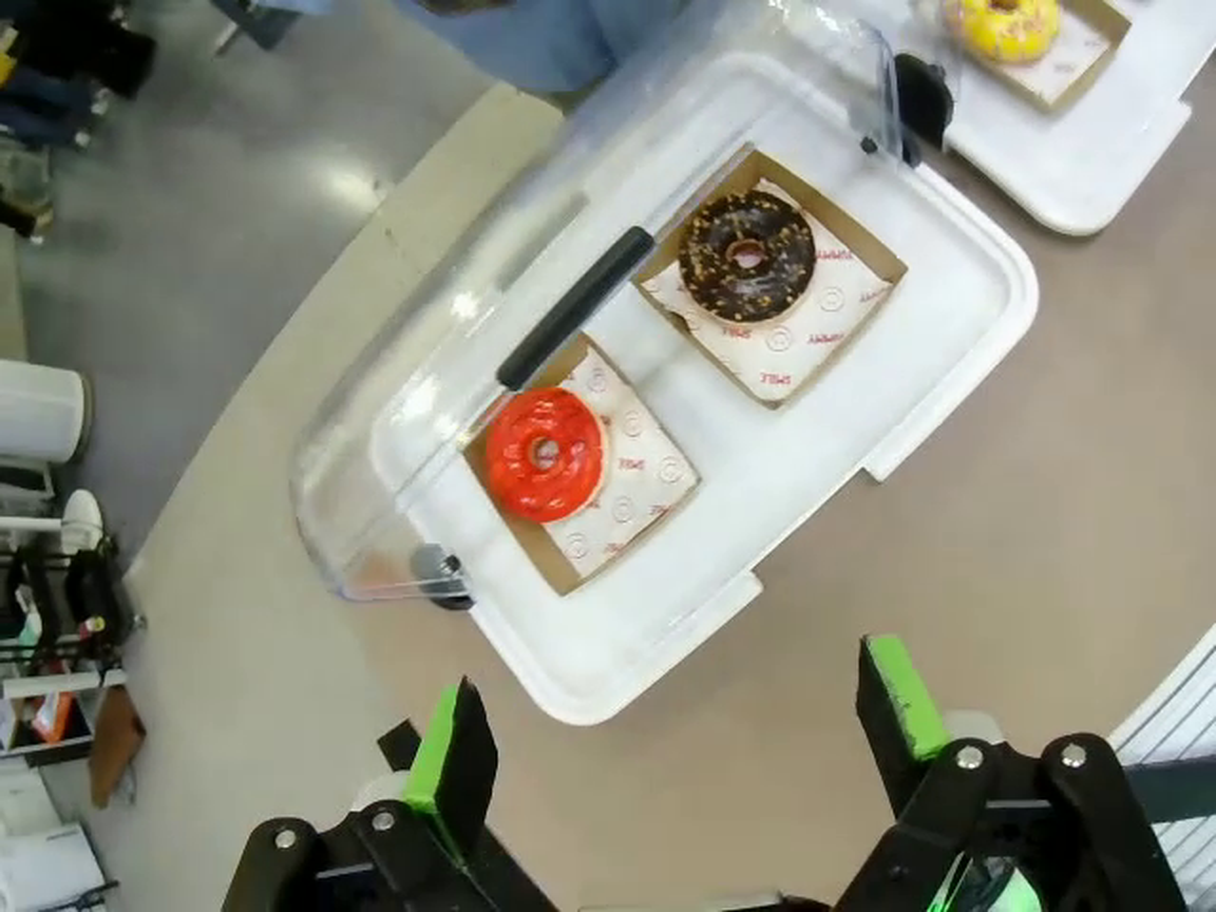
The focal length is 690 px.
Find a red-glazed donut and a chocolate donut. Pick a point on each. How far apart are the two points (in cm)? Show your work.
Red-glazed donut: pixel (546, 437), depth ~ 44.7 cm
Chocolate donut: pixel (745, 246), depth ~ 43.6 cm
Difference across the image ~ 18.4 cm
Depth difference = 44.7 - 43.6 = 1.1 cm
Total distance = sqrt(difference across the image**2 + depth difference**2) = sqrt(18.4**2 + 1.1**2) = 18.4 cm
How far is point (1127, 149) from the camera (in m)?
0.393
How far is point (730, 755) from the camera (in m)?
0.434
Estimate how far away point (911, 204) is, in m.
0.432
